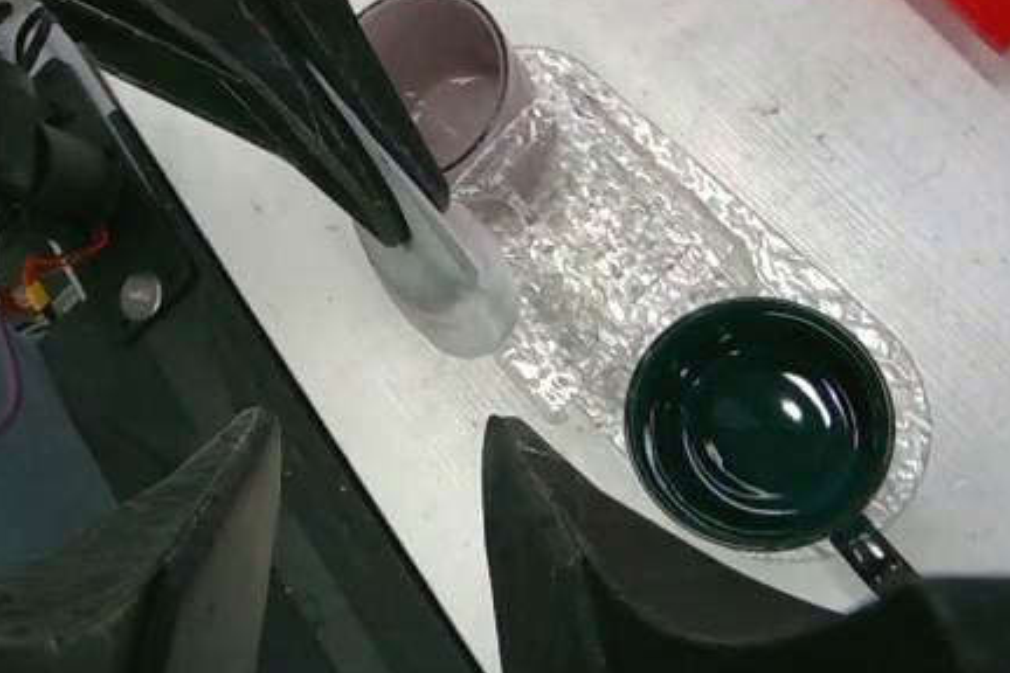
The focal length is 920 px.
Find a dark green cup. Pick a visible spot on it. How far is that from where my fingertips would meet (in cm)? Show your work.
Where the fingertips would meet: at (376, 435), depth: about 14.9 cm
Dark green cup: at (761, 405), depth: about 39.2 cm
Ahead = object depth - fingertip depth = 39.2 - 14.9 = 24.3 cm
Right of the fingertips: about 15.9 cm
Down from the fingertips: about 1.8 cm
Distance = sqrt(ahead^2 + right^2 + down^2) = sqrt(24.3^2 + 15.9^2 + 1.8^2) = 29.1 cm
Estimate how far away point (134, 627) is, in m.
0.068
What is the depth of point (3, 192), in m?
0.469
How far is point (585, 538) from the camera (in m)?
0.092
